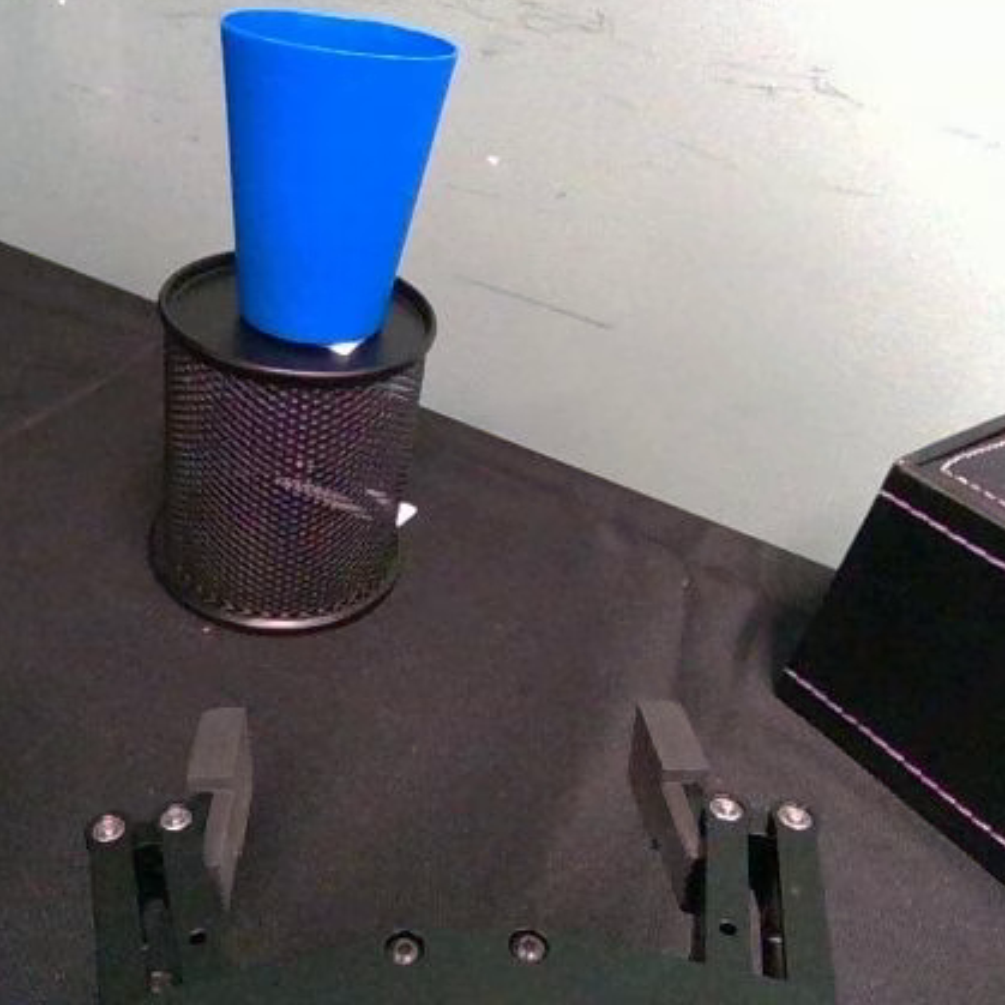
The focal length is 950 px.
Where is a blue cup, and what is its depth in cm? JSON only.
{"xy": [334, 99], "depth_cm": 22.6}
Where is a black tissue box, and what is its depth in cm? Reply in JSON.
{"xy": [967, 658], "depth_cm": 25.6}
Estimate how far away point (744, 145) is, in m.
0.555
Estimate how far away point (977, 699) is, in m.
0.257
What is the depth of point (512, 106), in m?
0.618
